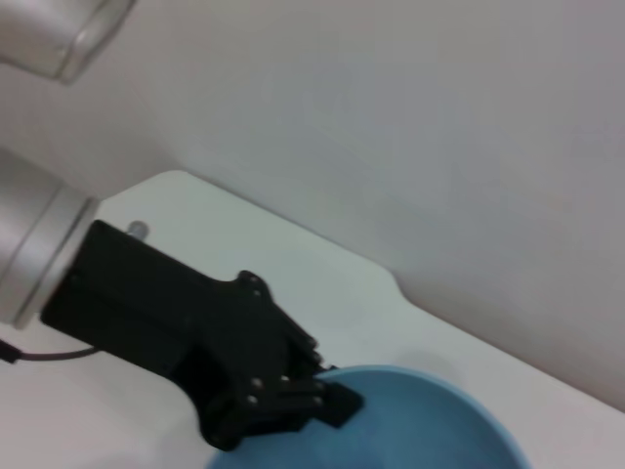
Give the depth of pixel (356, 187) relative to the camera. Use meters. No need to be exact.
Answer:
0.51 meters, roughly.
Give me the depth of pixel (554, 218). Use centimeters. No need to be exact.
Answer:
About 37 centimeters.
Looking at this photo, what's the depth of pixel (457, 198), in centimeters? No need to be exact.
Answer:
43 centimeters from the camera.
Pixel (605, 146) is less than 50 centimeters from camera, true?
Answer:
yes
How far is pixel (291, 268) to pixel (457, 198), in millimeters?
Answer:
Roughly 195 millimeters.
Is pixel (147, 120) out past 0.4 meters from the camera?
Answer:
yes
